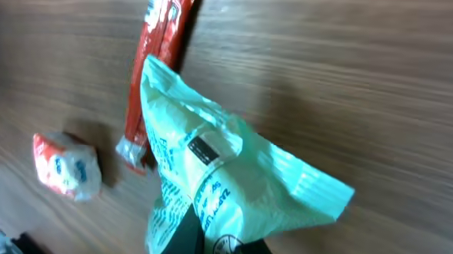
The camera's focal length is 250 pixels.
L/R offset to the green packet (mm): 12 to the right
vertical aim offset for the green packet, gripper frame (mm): 22 up
